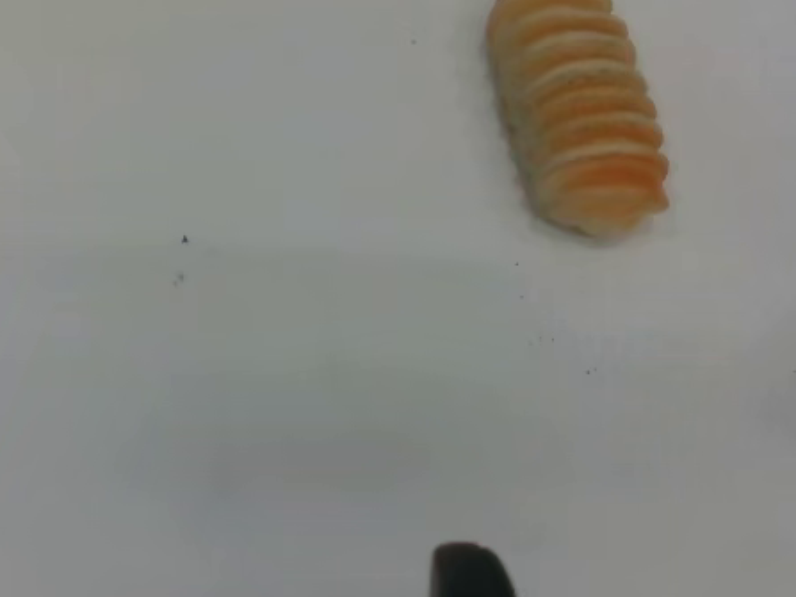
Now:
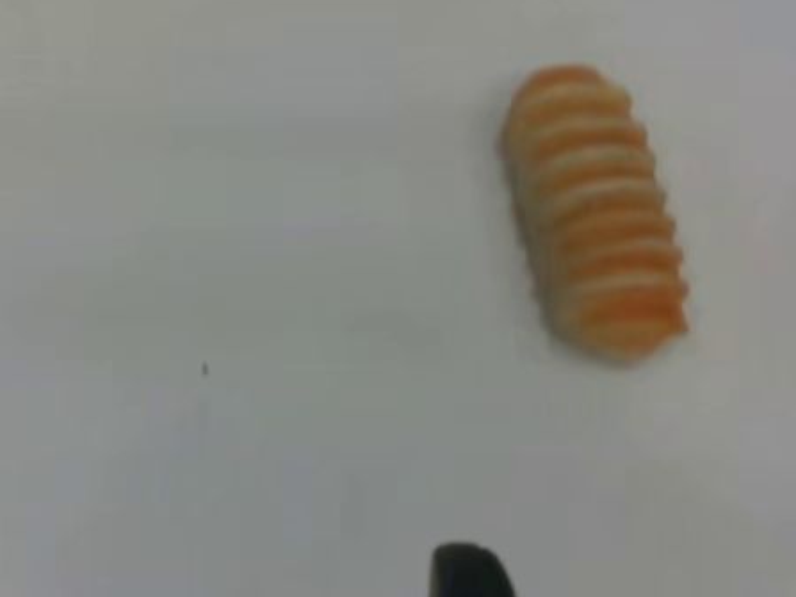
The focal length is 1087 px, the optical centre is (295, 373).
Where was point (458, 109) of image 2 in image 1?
[442, 15]
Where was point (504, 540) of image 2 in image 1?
[484, 402]
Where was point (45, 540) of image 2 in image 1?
[18, 392]
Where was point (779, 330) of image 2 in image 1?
[755, 217]
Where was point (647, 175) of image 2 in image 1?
[627, 62]
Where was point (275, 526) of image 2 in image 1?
[253, 384]
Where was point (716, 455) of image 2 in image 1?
[695, 327]
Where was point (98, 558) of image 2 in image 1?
[72, 410]
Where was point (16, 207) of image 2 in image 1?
[3, 89]
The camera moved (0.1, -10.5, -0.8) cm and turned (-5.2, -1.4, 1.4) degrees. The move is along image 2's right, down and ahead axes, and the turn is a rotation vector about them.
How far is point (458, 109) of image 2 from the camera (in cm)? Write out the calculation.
In image 1: (442, 15)
Lens distortion: small
Without the rotation = (442, 15) rotated by (5.2, 1.4, -1.4) degrees = (464, -104)
Shift in y = -104 - 109 = -213 px
Pixels from centre = -104 - 373 = -477 px
Depth = (focal length · move down - pixels from centre · move ahead) / shift = (1087 · (-10.5) - (-477) · (-0.8)) / (-213) = (-11413.5 - 381.6) / (-213) = -11795.1 / (-213) = 55.4 cm
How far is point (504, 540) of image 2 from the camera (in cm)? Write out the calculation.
In image 1: (484, 402)
Lens distortion: small
Without the rotation = (484, 402) rotated by (5.2, 1.4, -1.4) degrees = (511, 298)
Shift in y = 298 - 540 = -242 px
Pixels from centre = 298 - 373 = -75 px
Depth = (focal length · move down - pixels from centre · move ahead) / shift = (1087 · (-10.5) - (-75) · (-0.8)) / (-242) = (-11413.5 - 60) / (-242) = -11473.5 / (-242) = 47.4 cm
